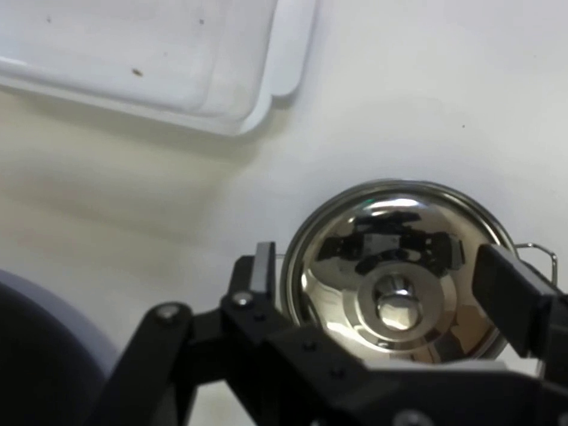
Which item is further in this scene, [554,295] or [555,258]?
[555,258]

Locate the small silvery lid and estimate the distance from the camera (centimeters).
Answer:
(418, 237), 19.2 centimeters

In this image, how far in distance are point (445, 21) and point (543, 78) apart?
50 millimetres

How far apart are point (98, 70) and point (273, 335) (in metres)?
0.18

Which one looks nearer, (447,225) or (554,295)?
(554,295)

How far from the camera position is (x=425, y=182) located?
0.20 metres

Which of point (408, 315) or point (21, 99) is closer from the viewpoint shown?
point (408, 315)

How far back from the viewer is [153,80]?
217 millimetres

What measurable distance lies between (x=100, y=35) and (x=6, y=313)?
14.9cm

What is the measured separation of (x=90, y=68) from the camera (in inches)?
8.66

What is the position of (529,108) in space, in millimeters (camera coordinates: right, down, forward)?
(110, -47, 196)

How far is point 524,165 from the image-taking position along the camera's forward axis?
20.2 cm

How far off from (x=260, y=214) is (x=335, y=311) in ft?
0.20

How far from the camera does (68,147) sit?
9.19 inches

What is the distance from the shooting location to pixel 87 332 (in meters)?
0.26

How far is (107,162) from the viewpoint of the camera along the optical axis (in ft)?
0.76

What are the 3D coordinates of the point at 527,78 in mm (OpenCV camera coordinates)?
(108, -60, 193)

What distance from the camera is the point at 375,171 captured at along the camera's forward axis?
0.696 ft
